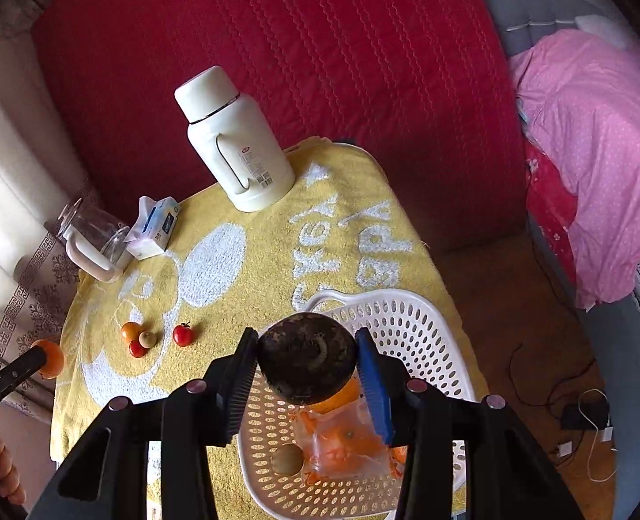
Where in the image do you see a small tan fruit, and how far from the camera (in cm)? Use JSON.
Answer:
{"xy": [288, 459], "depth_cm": 16.5}

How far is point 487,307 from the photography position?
34.74 inches

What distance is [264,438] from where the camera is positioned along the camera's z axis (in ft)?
0.591

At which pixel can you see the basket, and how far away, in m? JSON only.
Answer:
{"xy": [418, 327], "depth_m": 0.206}

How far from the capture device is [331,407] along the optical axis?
0.648ft

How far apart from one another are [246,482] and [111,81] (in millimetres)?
1234

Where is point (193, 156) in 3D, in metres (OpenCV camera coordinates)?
(-0.465, -0.387, 0.877)

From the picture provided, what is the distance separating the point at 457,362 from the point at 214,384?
0.153 meters

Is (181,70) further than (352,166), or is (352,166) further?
(181,70)

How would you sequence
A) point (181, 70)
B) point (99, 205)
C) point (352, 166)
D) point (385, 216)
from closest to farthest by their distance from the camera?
point (385, 216), point (352, 166), point (181, 70), point (99, 205)

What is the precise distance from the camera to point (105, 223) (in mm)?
477

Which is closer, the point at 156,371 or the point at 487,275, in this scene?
the point at 156,371

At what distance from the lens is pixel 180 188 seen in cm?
95.7

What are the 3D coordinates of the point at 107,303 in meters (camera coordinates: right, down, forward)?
(-0.463, 0.093, 0.455)

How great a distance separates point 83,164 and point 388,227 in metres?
1.313

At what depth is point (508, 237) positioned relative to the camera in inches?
40.14

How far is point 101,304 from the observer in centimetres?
46.4

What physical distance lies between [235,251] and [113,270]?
331 mm

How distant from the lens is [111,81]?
24.92 inches
